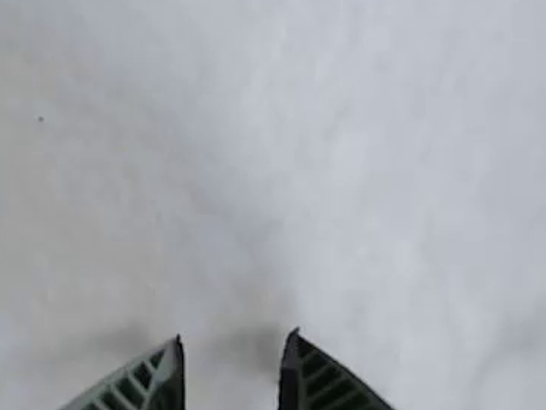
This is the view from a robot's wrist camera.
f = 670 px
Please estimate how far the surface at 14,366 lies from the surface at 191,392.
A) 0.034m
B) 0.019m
A
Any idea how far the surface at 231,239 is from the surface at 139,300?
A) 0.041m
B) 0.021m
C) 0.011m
B
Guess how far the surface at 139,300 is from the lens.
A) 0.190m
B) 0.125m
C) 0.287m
B
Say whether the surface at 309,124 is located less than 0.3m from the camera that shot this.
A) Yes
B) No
A
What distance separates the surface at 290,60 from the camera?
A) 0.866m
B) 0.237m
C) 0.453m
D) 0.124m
D
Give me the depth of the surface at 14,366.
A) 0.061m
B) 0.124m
B
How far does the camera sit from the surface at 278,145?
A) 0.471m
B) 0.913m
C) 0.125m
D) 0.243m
C
